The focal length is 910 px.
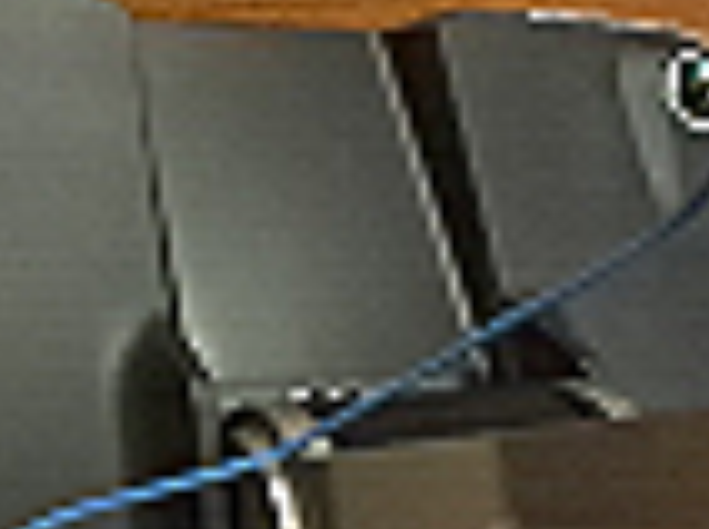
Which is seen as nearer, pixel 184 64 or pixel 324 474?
pixel 324 474

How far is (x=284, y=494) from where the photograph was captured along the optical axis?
1.135ft

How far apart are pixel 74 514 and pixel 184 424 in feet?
0.25

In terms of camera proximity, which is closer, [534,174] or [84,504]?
[84,504]

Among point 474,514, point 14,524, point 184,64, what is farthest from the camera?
point 184,64

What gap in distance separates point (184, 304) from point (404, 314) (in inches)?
5.25

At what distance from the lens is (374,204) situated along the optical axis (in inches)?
21.82

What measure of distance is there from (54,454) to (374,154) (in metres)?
0.28

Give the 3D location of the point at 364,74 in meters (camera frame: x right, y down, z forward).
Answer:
(0.004, -0.120, 0.598)

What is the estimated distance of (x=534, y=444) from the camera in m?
0.28

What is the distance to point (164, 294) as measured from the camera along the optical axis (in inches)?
16.93

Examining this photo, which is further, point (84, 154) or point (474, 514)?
point (84, 154)

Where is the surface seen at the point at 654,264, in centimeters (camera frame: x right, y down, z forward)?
(17.7, 0.2, 60.0)

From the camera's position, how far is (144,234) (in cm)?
43.7

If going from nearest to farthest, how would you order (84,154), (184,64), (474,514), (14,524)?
(474,514) → (14,524) → (84,154) → (184,64)

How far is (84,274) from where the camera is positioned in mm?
418

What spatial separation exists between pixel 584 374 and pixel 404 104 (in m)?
0.20

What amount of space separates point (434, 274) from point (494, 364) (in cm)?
6.2

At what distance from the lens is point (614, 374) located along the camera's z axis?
55.7 centimetres

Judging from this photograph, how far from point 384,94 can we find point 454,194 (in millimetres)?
84

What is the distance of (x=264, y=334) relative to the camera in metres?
0.47

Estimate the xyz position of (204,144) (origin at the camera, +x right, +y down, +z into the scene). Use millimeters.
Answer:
(-85, -68, 514)

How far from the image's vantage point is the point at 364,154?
56.8 cm
